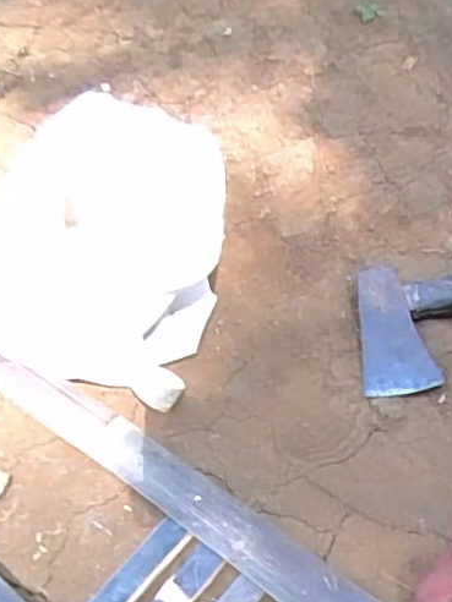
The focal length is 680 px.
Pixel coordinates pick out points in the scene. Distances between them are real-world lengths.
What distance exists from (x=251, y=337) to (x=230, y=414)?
3.43 inches

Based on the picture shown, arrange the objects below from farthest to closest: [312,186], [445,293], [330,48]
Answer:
[330,48] > [312,186] > [445,293]

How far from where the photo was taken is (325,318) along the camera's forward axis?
64.2 cm

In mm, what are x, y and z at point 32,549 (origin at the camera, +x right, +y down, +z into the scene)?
(-151, 194, 512)

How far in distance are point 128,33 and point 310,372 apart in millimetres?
586

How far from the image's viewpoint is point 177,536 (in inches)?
19.33

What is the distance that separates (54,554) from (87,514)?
3.9cm

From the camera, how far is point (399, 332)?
59.9 centimetres

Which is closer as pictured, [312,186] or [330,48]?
[312,186]

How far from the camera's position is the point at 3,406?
0.60m

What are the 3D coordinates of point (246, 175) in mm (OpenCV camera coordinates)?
(23, -134, 783)

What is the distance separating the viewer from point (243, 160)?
2.614 ft

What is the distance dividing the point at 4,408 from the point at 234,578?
0.862 ft

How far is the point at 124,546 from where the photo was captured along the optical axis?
50.4 centimetres

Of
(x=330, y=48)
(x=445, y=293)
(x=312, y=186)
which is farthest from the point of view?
(x=330, y=48)

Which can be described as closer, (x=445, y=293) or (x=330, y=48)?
(x=445, y=293)

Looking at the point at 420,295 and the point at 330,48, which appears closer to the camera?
the point at 420,295

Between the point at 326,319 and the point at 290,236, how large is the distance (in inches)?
4.62

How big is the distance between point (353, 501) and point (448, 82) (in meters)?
0.54

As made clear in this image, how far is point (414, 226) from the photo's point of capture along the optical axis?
2.297ft

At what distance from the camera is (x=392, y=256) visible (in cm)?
67.8

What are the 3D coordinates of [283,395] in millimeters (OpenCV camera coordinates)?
(50, 84, 588)

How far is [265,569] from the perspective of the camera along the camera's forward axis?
462 mm
